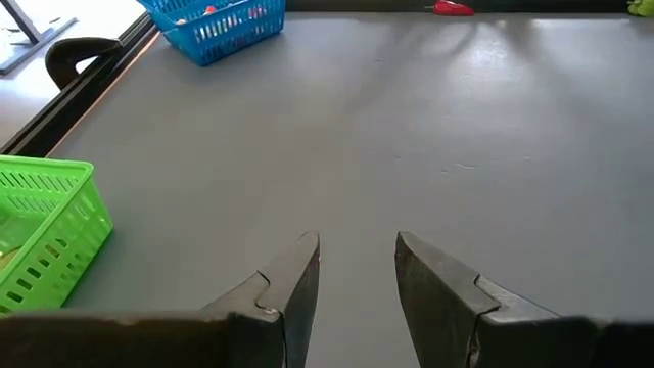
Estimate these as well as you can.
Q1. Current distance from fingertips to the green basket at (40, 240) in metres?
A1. Around 0.186 meters

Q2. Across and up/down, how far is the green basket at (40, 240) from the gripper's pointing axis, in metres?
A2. 0.171 meters left, then 0.034 meters down

